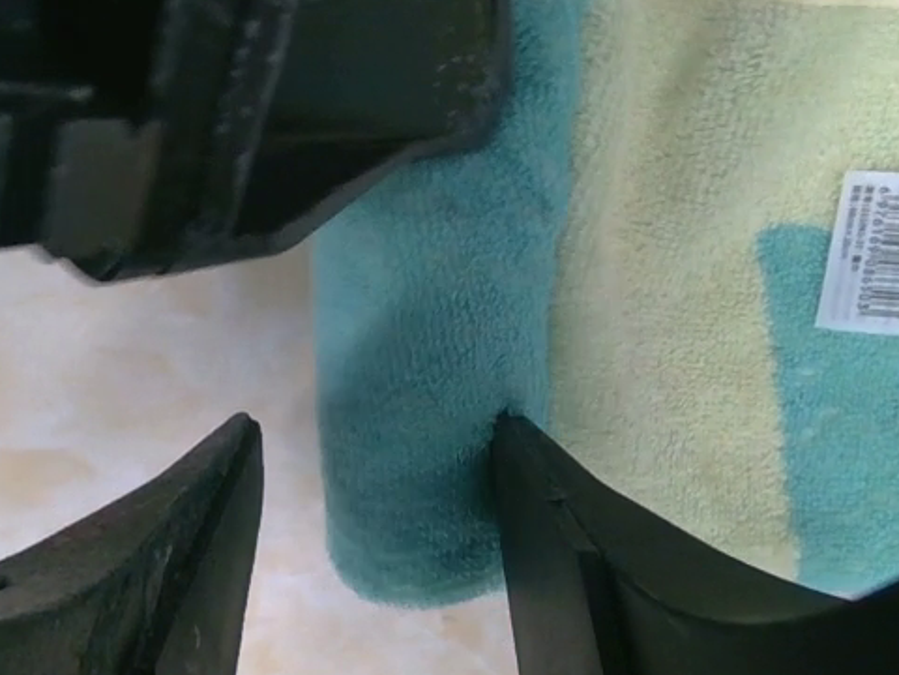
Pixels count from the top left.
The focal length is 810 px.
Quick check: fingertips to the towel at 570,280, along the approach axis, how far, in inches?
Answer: 0.9 in in the pointing direction.
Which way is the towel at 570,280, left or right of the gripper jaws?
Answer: Right, I think.
